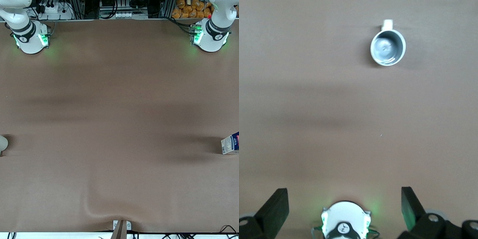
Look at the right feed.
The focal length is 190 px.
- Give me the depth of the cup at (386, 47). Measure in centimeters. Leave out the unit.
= 54.4
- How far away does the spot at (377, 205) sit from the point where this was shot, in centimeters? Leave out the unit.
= 72.0
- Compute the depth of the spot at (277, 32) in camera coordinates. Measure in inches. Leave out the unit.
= 21.6
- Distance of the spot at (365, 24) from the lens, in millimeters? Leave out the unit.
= 536
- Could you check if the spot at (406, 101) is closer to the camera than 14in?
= No
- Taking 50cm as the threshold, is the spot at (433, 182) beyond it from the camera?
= Yes
